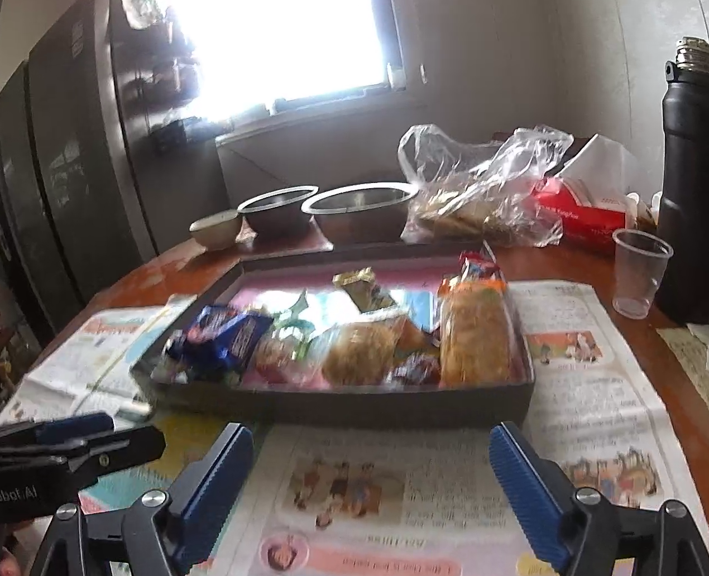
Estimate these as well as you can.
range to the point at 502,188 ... 35.4 centimeters
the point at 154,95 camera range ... 88.6 centimeters
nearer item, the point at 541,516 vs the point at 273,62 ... the point at 541,516
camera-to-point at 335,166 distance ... 139.4 centimeters
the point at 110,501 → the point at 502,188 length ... 47.2 centimeters
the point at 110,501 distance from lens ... 16.2 centimeters
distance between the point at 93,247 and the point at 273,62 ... 107.1 centimeters
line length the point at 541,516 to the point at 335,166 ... 145.6 centimeters
